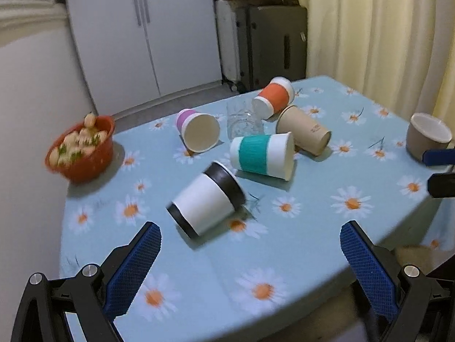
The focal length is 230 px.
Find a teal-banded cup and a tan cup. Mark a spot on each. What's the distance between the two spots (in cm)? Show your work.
Teal-banded cup: at (266, 155), depth ~ 32.6 cm
Tan cup: at (312, 137), depth ~ 37.1 cm
Difference in the image plane ~ 8.8 cm
Depth difference = 37.1 - 32.6 = 4.5 cm
Distance = sqrt(difference in the image plane**2 + depth difference**2) = sqrt(8.8**2 + 4.5**2) = 9.9 cm
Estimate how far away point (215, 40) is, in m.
1.49
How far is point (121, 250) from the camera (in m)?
0.08
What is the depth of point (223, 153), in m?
0.42
